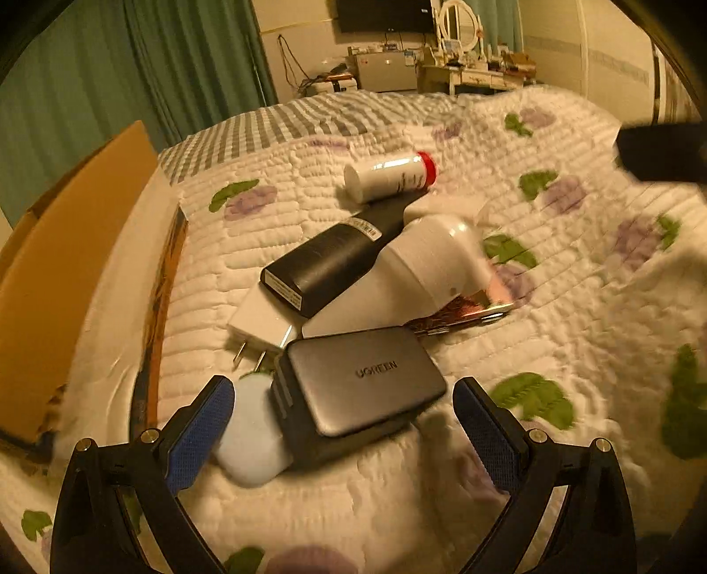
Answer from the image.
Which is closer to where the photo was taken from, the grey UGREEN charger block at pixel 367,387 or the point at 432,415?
grey UGREEN charger block at pixel 367,387
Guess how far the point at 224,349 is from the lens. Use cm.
15.1
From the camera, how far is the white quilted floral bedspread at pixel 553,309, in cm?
13.2
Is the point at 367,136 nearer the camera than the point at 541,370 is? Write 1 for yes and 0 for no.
0
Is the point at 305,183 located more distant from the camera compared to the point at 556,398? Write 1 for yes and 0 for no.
1
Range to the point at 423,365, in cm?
11.4
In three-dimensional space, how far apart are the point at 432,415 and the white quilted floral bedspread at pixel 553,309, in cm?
10.2
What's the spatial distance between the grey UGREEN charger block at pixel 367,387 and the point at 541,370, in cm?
9.7
